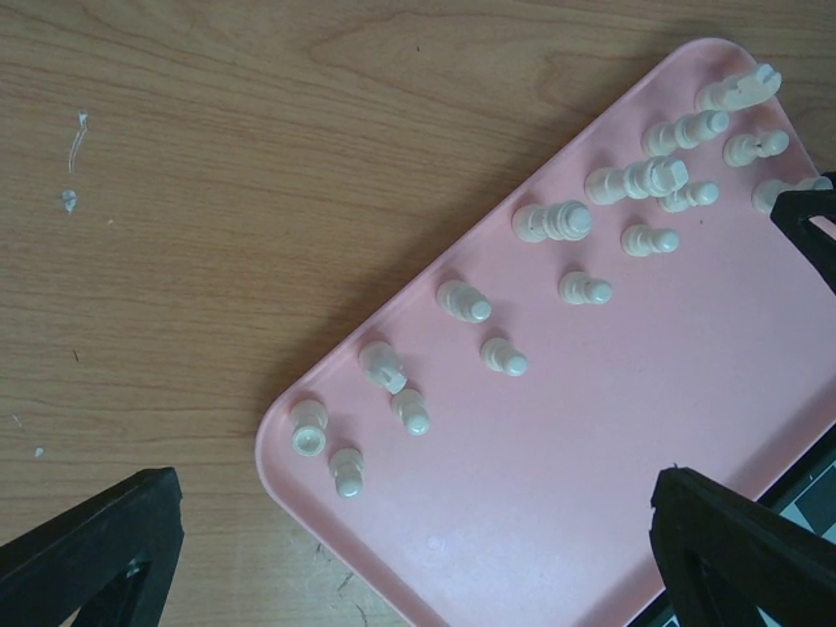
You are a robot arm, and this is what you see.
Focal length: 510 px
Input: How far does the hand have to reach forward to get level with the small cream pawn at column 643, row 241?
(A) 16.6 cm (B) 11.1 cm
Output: (A) 16.6 cm
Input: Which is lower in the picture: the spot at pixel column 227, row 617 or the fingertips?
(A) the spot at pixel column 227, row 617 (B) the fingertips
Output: (A) the spot at pixel column 227, row 617
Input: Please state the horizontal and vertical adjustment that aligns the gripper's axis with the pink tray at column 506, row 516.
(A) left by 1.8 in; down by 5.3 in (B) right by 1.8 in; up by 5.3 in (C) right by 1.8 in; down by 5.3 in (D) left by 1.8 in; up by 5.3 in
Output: (C) right by 1.8 in; down by 5.3 in
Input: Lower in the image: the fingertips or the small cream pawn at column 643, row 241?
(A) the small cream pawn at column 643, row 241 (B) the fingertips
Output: (B) the fingertips
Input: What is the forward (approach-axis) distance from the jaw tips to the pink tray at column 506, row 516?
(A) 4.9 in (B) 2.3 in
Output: (A) 4.9 in
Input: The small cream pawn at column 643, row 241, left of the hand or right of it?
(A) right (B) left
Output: (A) right
